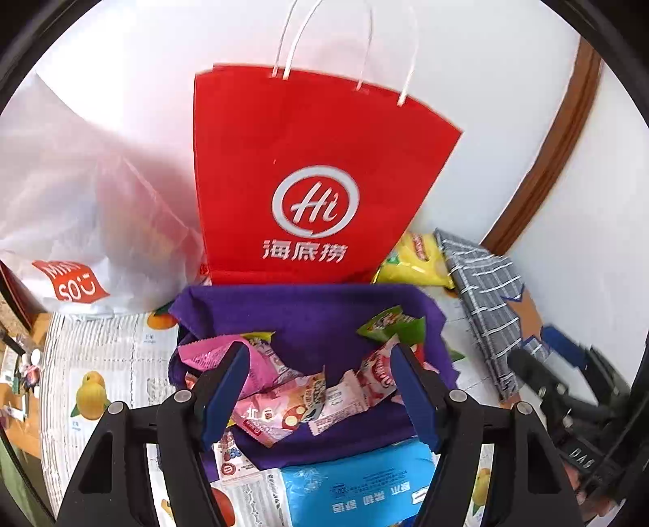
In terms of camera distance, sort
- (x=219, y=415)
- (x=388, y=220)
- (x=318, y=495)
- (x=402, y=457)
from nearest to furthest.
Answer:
(x=219, y=415) < (x=318, y=495) < (x=402, y=457) < (x=388, y=220)

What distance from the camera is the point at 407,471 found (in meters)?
0.176

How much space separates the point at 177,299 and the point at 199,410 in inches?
9.18

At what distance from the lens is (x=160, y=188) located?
0.276 metres

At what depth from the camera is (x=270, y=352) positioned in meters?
0.237

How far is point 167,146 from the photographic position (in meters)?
0.237

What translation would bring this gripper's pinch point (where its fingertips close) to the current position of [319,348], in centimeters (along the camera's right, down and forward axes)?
(0.0, 4.9, 17.3)

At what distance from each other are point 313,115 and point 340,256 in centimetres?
16.9

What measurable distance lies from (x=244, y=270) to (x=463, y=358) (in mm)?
353

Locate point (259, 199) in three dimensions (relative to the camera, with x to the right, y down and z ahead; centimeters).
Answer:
(-5.5, -7.5, 21.4)

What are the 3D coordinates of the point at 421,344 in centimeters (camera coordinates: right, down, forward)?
(12.9, 8.0, 29.2)

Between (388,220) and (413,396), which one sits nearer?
(413,396)

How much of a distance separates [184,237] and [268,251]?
0.379 feet

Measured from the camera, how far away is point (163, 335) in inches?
10.24

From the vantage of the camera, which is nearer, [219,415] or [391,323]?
[219,415]

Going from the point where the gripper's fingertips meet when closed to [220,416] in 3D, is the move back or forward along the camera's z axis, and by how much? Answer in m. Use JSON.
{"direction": "back", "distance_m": 0.056}

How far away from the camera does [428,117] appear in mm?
161

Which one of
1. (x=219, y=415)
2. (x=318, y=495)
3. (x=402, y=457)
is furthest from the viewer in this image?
(x=402, y=457)

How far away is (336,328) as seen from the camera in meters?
0.325

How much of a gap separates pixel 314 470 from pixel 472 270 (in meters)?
0.473

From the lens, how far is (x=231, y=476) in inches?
5.94

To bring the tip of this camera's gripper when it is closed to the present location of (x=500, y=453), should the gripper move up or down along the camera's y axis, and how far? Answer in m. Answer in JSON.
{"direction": "down", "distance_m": 0.026}

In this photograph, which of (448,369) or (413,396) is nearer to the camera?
(413,396)

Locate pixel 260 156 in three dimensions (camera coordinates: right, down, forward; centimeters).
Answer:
(-4.7, -10.0, 17.8)

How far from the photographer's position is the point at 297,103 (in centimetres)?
14.6

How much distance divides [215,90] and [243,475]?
0.979ft

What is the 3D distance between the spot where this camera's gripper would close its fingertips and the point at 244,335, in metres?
0.142
